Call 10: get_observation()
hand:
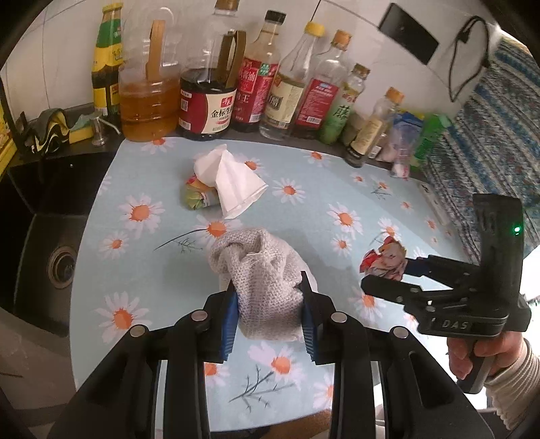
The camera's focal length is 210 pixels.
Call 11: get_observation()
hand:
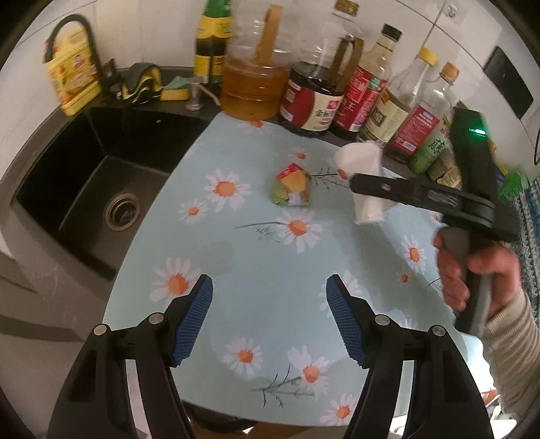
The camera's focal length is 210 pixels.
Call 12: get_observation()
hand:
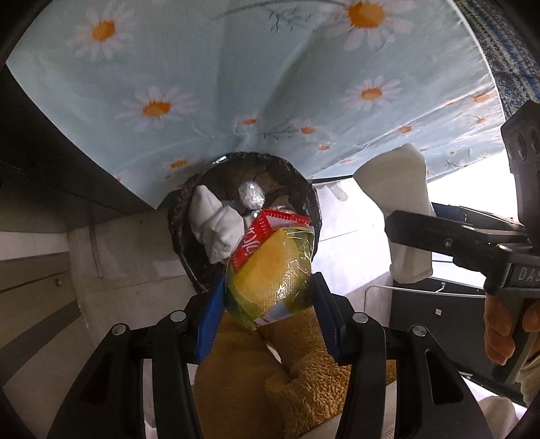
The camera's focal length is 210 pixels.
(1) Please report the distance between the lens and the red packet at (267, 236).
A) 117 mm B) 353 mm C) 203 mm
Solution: A
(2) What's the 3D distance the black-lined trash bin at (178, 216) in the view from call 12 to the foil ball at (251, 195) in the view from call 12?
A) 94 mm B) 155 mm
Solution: B
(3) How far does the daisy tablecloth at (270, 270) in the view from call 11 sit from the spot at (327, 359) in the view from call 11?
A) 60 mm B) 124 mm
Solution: B
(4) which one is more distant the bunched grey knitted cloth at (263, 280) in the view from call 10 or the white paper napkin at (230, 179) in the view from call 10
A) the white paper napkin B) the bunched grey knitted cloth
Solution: A
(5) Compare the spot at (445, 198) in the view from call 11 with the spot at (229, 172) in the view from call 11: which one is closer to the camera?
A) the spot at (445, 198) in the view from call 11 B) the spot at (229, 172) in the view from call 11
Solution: A
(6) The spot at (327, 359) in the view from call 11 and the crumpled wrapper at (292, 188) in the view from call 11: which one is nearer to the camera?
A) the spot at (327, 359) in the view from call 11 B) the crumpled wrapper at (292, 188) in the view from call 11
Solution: A
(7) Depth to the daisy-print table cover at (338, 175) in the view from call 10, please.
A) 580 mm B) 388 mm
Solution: B
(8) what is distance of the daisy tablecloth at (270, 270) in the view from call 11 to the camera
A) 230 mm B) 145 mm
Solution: A
